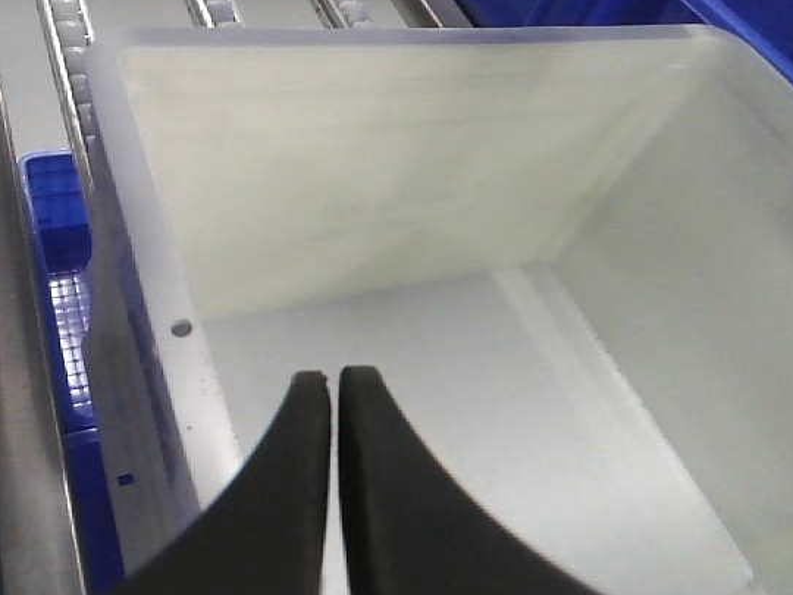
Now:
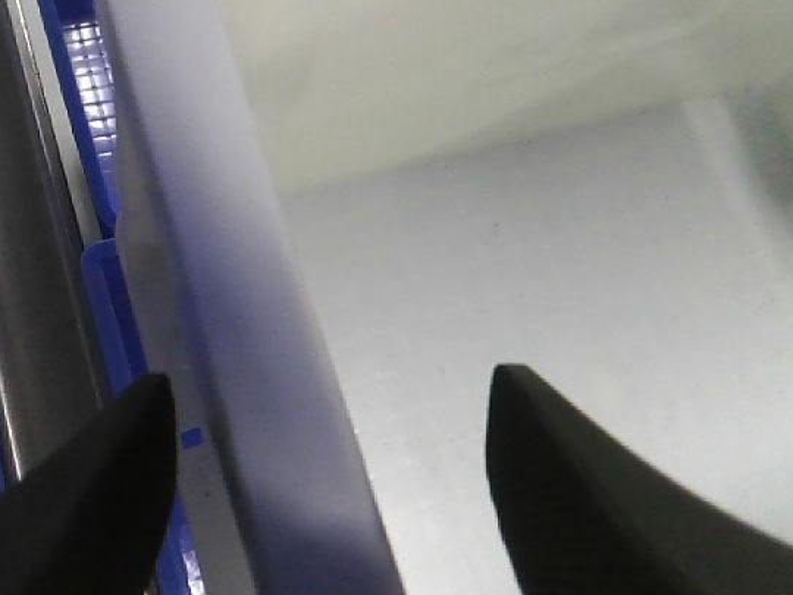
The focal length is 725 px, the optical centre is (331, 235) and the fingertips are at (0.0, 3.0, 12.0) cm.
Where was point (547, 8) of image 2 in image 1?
[346, 181]
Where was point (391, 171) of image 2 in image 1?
[283, 308]
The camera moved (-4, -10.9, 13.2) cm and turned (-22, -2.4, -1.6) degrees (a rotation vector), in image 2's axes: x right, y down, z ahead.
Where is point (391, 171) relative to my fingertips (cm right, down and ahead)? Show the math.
In image 1: (283, 308)
Lens distortion: small
With the camera's turn undone = (283, 308) rotated by (22, 2.4, 1.6) degrees = (315, 23)
Disparity in y = 23 - 171 = -148 px
Pixels from centre = 23 - 235 = -212 px
Depth = (focal length * move down - pixels from centre * move ahead) / disparity = (725 * (-10.9) - (-212) * 13.2) / (-148) = (-7902.5 - (-2798.4)) / (-148) = -5104.1 / (-148) = 34.5 cm
Right of the camera = (x - centre x) * depth / focal length = (391 - 331) * 34.5 / 725 = 2.9 cm
Down from the camera = (y - centre y) * depth / focal length = (171 - 235) * 34.5 / 725 = -3.0 cm
From the fingertips = (right, down, depth) - fingertips = (2.9, -3.0, 34.5) - (0.0, 3.0, 12.0) = (2.9, -6.0, 22.5) cm
Would the fingertips close on that exact spot? no
